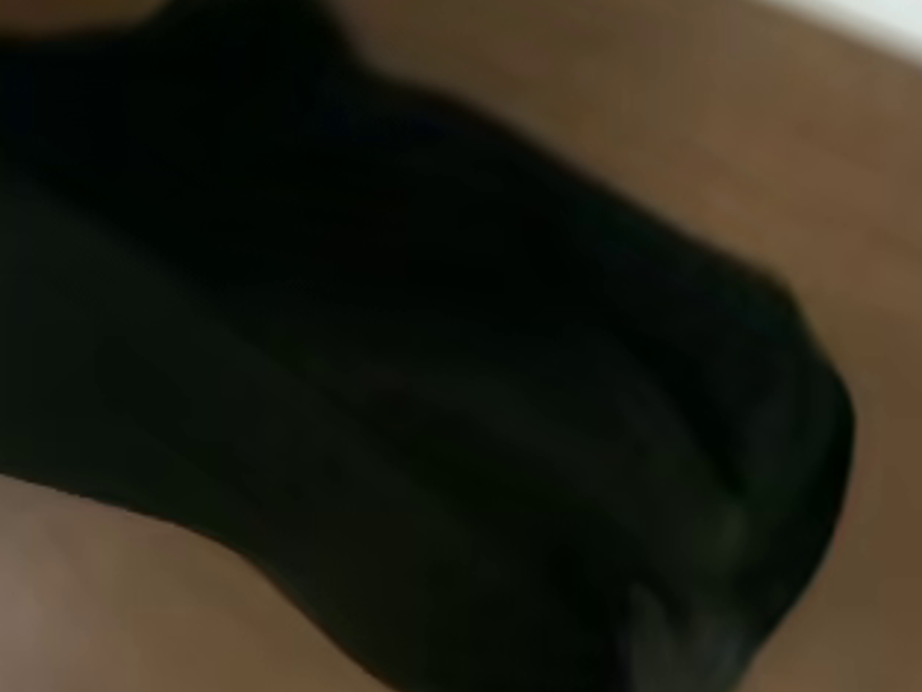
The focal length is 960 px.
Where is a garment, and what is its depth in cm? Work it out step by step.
Location: (169, 263)
Edge pixels: (106, 502), (350, 48)
Size in pixels = sqrt((350 - 106)^2 + (502 - 48)^2) = 515 px
Physical size ≈ 25.3 cm
Distance from the camera = focal length * physical size / size in pixels = 960 * 25.3 / 515 = 47.2 cm
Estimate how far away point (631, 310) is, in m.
0.444
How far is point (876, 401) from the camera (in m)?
0.433
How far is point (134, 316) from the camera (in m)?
0.443
